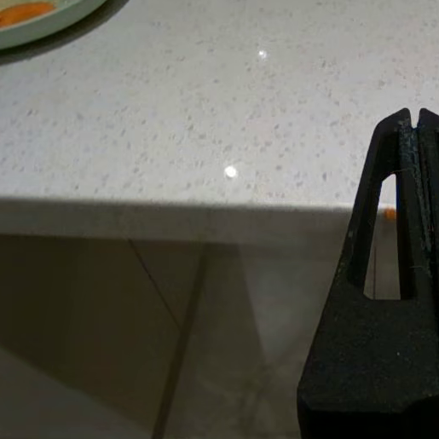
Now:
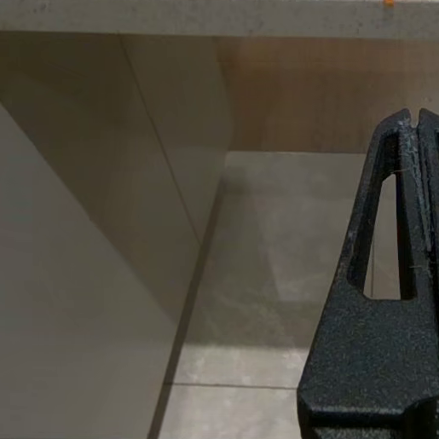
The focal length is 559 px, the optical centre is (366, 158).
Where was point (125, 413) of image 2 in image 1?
out of view
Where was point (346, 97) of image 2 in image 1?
hidden
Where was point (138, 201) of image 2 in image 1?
[99, 318]
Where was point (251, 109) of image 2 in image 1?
hidden
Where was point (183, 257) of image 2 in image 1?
[159, 352]
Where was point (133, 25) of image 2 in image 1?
[37, 230]
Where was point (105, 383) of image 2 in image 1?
out of view
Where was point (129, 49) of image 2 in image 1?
hidden
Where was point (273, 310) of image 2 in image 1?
[262, 397]
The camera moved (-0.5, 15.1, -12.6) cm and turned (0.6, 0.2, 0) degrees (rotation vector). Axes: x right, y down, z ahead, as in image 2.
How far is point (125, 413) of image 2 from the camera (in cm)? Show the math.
Same point in image 1: out of view, so can't triangulate
Depth ≈ 82.6 cm
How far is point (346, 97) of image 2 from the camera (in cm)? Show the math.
Same point in image 1: hidden, so can't triangulate
Depth ≈ 173.9 cm
